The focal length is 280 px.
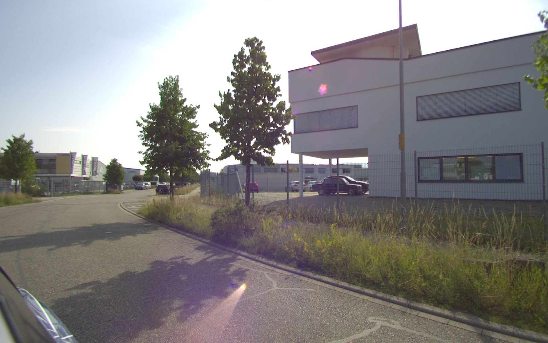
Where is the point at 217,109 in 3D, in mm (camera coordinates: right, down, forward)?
(-1506, -1724, 8239)

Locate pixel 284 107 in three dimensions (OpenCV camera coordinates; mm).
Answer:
(393, -1642, 7579)

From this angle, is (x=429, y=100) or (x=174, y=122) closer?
(x=174, y=122)

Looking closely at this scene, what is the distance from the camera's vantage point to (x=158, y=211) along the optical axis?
1104 centimetres

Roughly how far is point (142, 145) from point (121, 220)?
3.43 m

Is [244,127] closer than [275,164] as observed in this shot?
Yes

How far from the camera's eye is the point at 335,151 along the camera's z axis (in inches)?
862

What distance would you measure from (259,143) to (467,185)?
1524 centimetres

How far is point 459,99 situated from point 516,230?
42.4 ft

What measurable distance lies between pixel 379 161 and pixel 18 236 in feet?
61.3

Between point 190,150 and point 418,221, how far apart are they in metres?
8.52

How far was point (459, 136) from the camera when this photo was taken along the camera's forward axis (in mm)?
17124

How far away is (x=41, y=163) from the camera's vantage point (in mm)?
63090

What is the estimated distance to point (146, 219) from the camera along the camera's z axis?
1138 cm

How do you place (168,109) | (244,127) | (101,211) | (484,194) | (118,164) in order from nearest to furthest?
(244,127), (168,109), (101,211), (484,194), (118,164)

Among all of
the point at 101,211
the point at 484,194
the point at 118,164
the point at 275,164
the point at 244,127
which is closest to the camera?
the point at 244,127

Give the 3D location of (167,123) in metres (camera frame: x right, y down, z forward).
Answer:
(-4.20, -1.86, 11.72)

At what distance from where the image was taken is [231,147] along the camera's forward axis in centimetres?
770

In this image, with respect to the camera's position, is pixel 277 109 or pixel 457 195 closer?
pixel 277 109

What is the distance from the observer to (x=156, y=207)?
36.2 ft

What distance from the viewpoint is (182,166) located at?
12027 millimetres

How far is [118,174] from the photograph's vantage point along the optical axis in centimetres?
4800

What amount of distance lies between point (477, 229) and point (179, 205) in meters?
9.59
